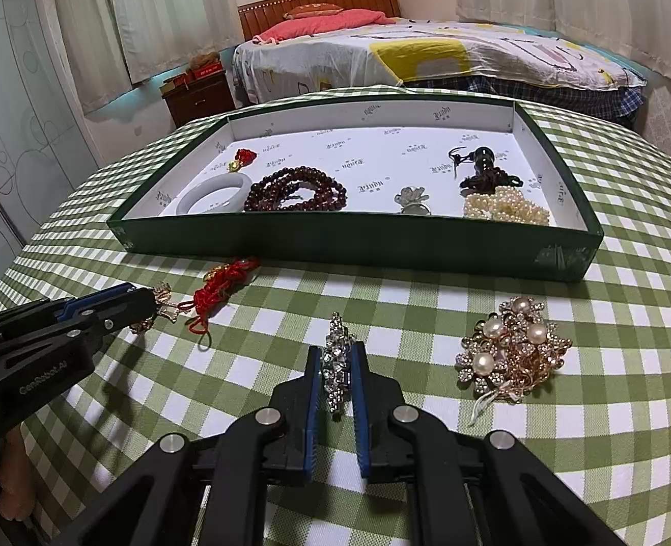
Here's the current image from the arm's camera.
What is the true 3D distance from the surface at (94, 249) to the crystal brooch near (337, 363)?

Around 0.288 metres.

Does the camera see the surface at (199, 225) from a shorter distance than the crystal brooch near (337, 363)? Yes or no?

No.

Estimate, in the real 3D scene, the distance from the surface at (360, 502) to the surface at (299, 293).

Around 0.106 metres.

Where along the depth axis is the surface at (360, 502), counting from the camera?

Around 0.088 metres.

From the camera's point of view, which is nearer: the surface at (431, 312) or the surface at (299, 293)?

The surface at (431, 312).

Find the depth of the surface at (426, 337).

Around 0.132 metres.

